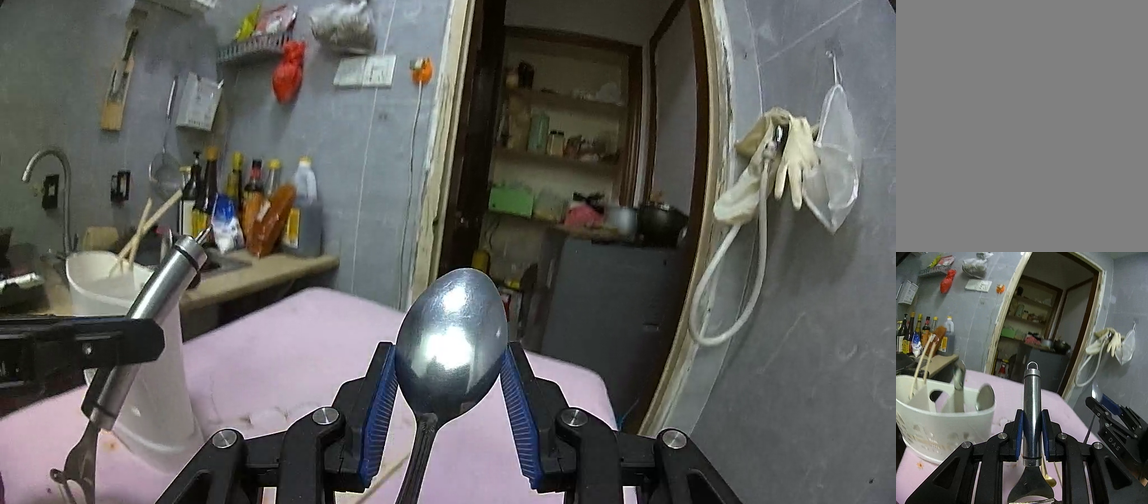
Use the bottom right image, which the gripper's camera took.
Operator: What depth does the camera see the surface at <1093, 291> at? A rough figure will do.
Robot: 771 millimetres
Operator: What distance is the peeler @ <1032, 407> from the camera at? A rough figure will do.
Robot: 112 millimetres
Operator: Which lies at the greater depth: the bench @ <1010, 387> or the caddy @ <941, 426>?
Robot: The bench
